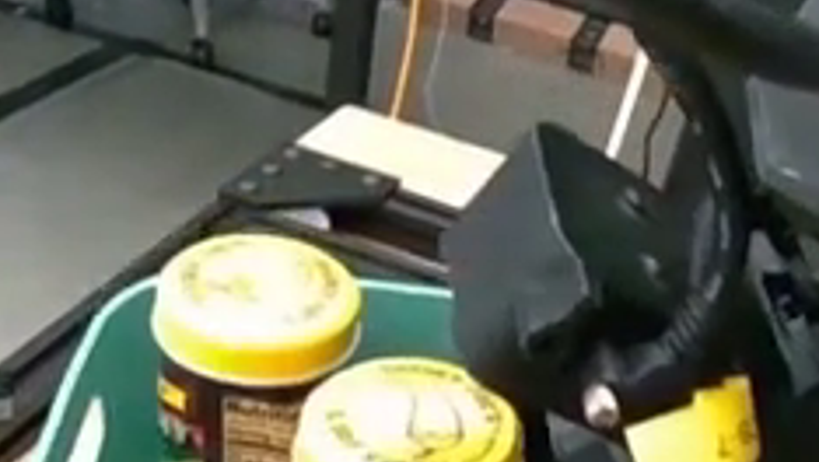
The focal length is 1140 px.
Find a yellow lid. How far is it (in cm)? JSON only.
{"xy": [253, 320], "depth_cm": 26.6}
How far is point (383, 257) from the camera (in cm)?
48.4
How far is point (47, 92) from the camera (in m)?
2.398
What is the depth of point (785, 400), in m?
0.207
